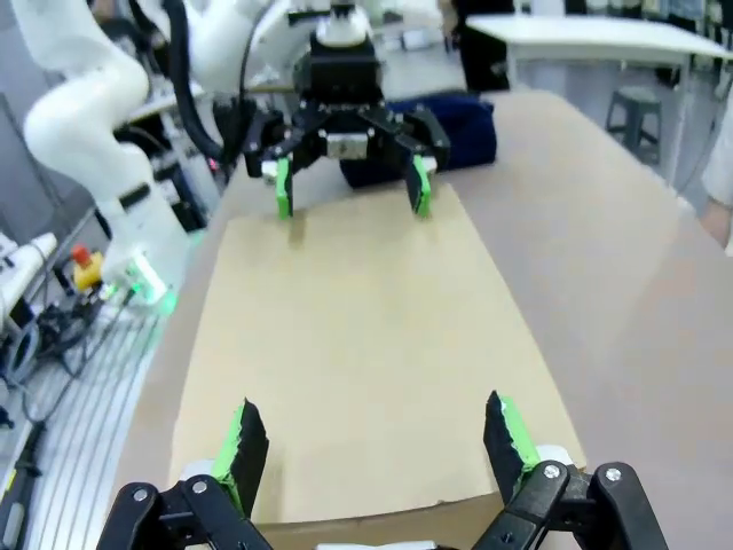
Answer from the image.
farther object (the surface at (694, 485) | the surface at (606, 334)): the surface at (606, 334)
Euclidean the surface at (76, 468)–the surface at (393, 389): 527 millimetres
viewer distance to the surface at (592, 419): 242 millimetres
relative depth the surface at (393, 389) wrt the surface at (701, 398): -37 millimetres
